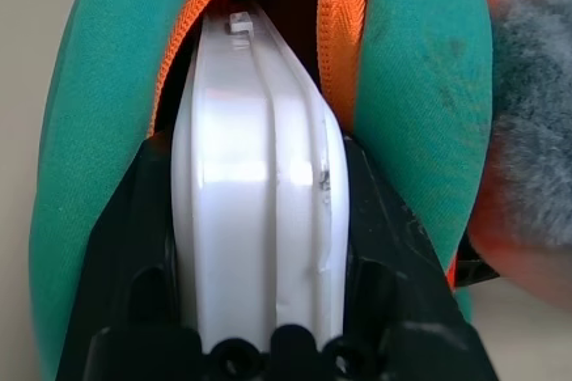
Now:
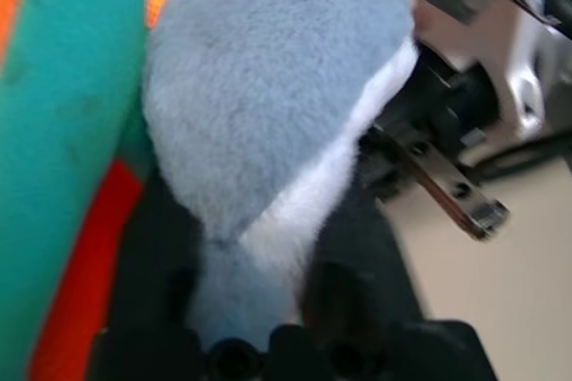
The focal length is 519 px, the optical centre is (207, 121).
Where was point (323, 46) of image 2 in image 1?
out of view
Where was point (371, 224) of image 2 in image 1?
on the gripper
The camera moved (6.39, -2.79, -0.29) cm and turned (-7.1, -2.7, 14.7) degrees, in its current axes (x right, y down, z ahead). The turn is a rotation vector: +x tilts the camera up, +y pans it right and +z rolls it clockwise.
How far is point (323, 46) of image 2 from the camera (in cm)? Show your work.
Same point in image 1: out of view, so can't triangulate
Depth by eye ≈ 10.0 cm
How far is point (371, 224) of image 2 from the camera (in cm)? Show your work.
Same point in image 1: it moves with the camera, so can't triangulate
Depth by eye ≈ 9.2 cm
